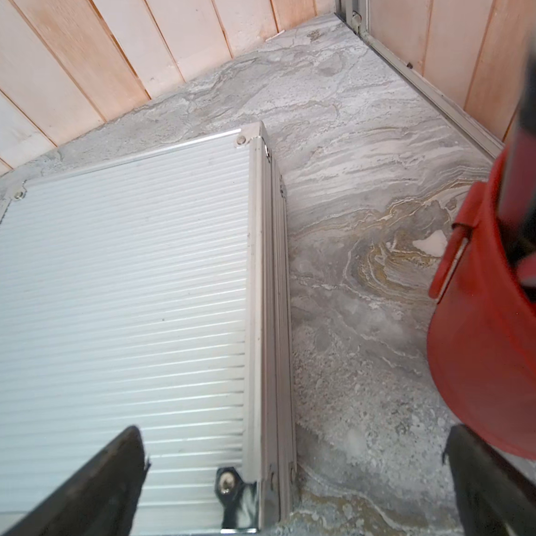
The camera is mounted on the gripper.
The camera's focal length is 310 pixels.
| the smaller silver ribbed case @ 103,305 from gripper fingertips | 142 mm |
